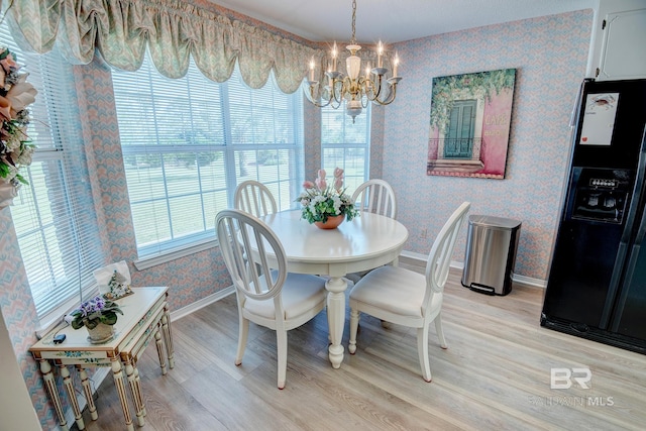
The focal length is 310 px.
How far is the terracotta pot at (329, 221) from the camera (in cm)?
214.9
